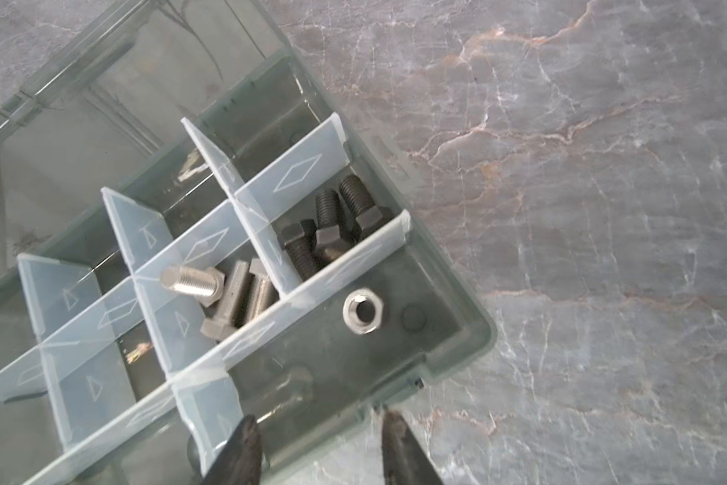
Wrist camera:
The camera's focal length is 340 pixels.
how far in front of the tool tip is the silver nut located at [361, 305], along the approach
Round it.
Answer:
0.11 m.
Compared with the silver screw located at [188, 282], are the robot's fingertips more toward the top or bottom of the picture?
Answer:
Bottom.
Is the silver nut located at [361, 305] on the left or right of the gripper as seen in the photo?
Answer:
Right.
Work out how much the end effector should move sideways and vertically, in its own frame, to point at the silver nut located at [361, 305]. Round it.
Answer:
Right by 0.03 m, then down by 0.04 m.
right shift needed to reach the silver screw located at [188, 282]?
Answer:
No.
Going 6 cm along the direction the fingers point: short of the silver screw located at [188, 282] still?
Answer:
Yes.
